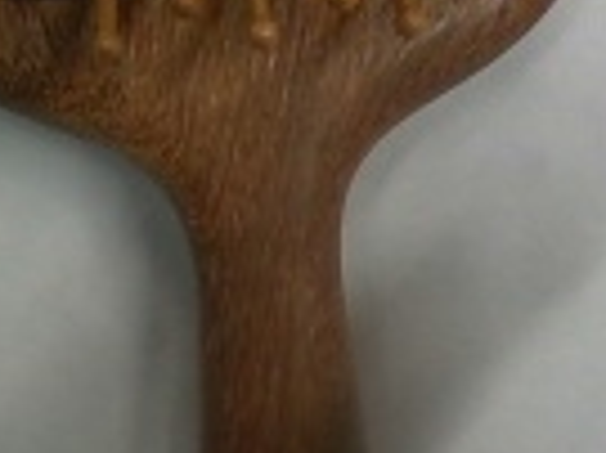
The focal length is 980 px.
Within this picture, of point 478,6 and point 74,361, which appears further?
point 74,361

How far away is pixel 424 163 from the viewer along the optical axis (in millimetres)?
131

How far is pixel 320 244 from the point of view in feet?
0.371

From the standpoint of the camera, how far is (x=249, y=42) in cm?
10.8

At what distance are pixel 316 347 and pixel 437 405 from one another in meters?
0.030

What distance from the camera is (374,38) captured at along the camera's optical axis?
0.111m

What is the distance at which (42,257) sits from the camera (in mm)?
125

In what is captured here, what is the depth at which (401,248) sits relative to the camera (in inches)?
5.18

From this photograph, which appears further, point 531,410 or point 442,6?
point 531,410

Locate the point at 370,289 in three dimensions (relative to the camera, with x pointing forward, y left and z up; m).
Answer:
(0.131, -0.009, -0.008)

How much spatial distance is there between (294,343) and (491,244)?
3.6 cm

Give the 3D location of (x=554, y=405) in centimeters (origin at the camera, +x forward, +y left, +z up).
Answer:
(13.6, -3.4, -2.5)

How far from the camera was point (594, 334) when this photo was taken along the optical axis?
136mm

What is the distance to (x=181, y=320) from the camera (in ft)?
0.419

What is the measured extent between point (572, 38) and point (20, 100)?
0.072 metres

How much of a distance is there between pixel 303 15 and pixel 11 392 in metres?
0.061

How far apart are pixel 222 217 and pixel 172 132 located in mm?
11

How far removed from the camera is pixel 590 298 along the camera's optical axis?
0.136 metres

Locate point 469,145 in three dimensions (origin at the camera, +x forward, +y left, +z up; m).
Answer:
(0.132, -0.022, 0.011)

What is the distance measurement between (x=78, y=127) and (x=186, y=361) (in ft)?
0.118

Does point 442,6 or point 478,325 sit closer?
point 442,6
